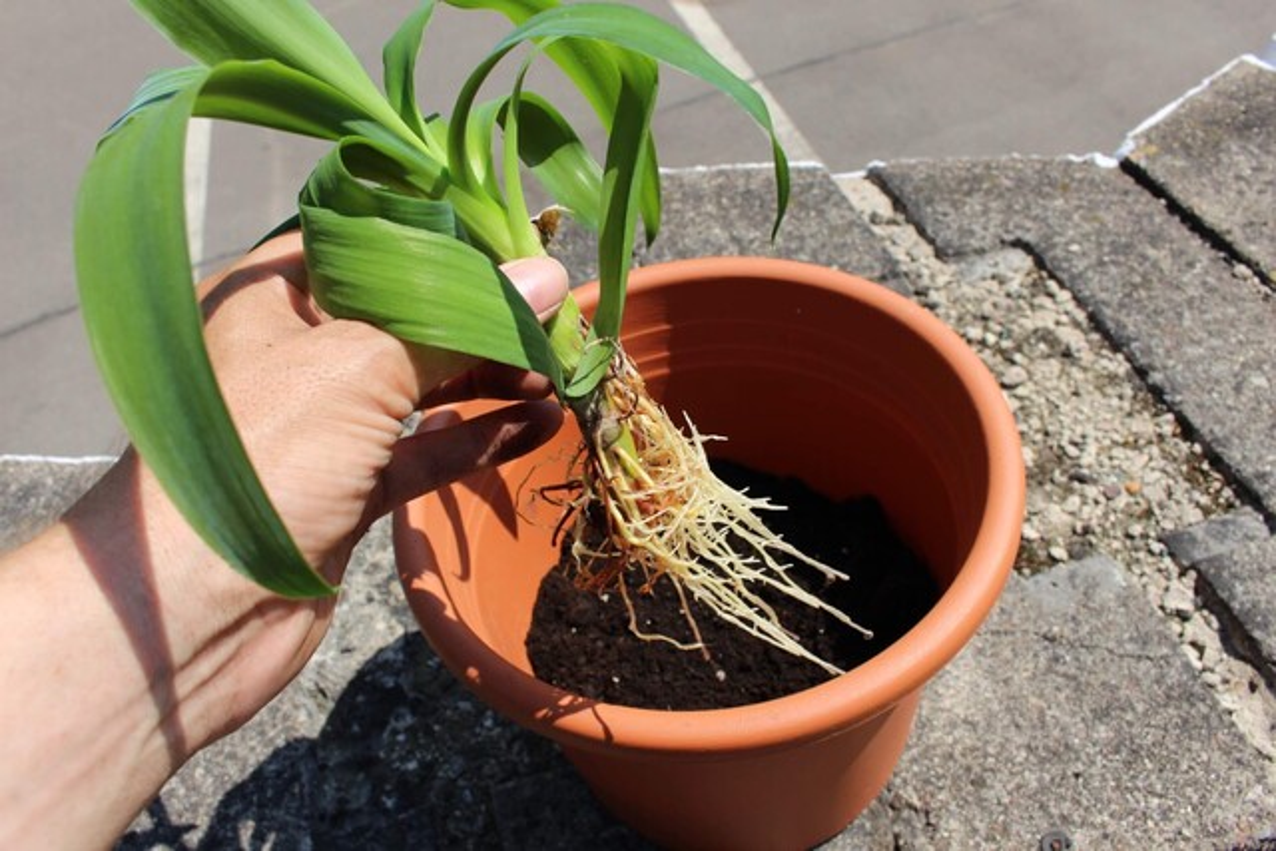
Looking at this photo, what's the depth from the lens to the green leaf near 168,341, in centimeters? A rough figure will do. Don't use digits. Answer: forty-five centimetres
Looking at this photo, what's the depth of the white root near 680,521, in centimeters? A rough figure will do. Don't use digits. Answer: sixty centimetres
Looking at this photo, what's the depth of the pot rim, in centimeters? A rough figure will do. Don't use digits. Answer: fifty-six centimetres
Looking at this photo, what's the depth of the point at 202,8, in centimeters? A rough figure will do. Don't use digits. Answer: fifty-two centimetres
